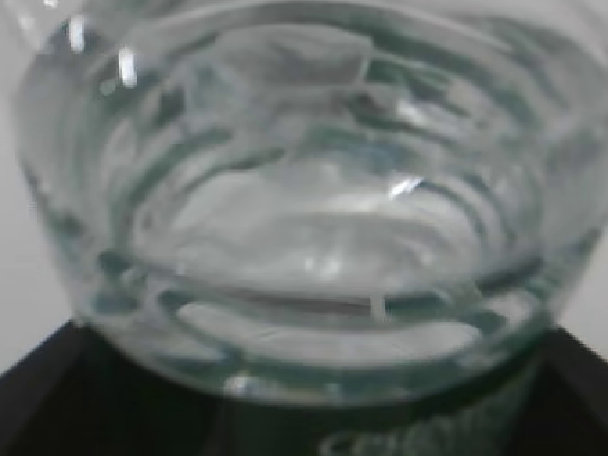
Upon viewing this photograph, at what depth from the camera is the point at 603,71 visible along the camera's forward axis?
0.818ft

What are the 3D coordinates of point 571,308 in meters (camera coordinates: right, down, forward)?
(0.065, 0.019, 0.168)

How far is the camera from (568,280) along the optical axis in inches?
7.08

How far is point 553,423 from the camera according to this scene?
0.094 metres

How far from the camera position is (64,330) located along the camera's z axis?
10.2 cm

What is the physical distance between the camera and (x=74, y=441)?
9.6 cm

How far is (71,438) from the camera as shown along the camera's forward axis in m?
0.096

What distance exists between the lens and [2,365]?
0.153m

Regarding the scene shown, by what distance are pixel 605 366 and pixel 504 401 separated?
0.068 feet

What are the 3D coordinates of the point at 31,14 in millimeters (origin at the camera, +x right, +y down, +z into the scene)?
(-110, -86, 272)

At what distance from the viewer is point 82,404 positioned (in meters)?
0.098

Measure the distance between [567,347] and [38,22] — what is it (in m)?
0.243

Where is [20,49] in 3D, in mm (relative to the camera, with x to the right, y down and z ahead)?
(-106, -67, 252)

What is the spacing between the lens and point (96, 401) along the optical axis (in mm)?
104
